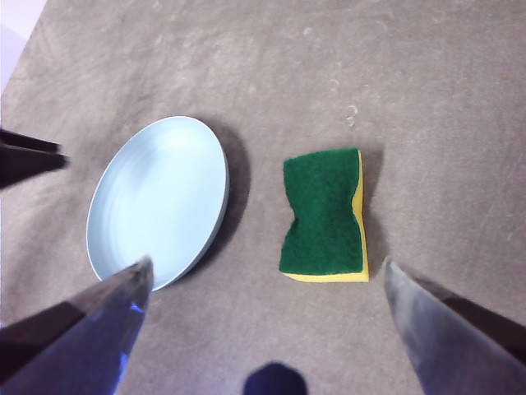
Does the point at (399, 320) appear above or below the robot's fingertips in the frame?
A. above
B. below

B

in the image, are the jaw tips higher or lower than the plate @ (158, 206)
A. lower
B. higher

A

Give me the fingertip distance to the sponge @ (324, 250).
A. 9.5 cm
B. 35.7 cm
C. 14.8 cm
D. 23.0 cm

C

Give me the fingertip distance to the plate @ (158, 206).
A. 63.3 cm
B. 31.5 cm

B

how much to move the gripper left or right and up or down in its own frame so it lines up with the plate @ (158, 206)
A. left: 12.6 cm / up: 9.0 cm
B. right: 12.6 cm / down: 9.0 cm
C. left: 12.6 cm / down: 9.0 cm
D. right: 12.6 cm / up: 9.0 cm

C

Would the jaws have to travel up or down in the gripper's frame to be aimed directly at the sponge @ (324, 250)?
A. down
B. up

A

